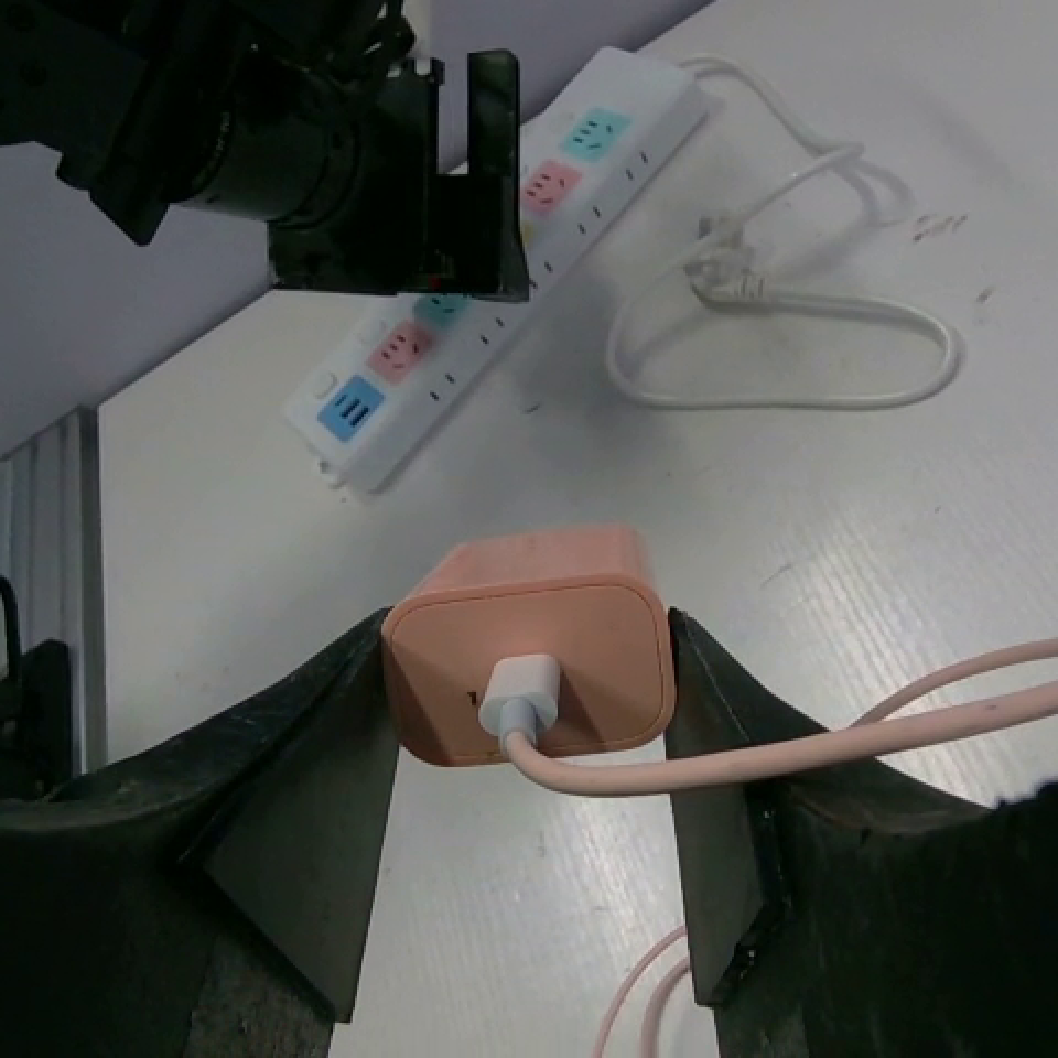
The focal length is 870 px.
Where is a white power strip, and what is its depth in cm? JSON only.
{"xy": [393, 380], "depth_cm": 49.5}
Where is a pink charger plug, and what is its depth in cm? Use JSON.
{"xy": [563, 594], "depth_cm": 12.4}
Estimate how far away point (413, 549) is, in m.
0.46
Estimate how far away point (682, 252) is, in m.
0.47
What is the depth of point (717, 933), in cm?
9.0
